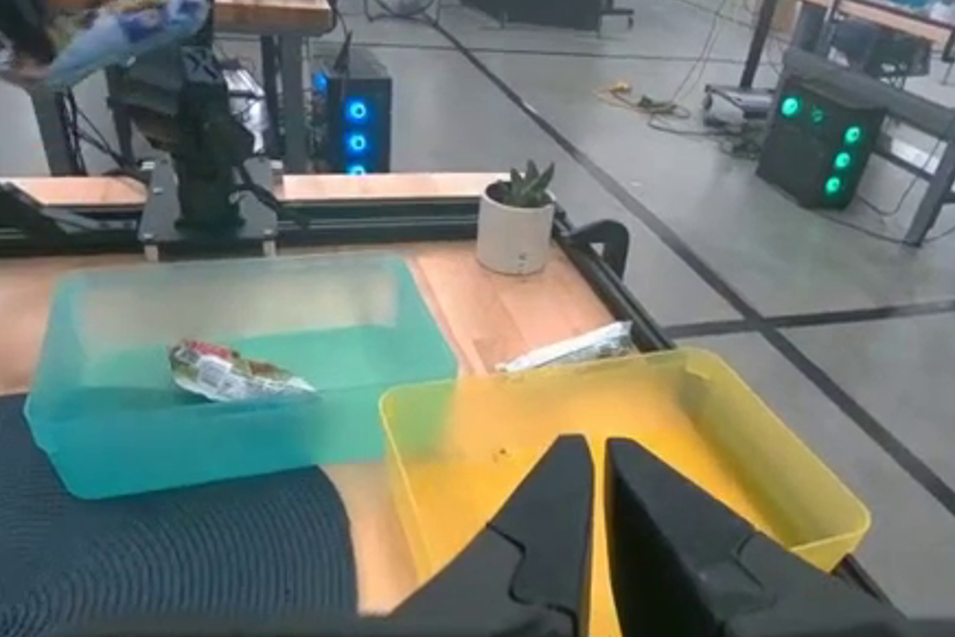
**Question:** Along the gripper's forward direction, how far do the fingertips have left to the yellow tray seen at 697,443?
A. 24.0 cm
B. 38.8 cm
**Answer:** B

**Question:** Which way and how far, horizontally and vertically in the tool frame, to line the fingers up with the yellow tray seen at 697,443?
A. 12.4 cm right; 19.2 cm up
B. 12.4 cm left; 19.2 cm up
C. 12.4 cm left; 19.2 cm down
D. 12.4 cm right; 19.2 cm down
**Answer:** D

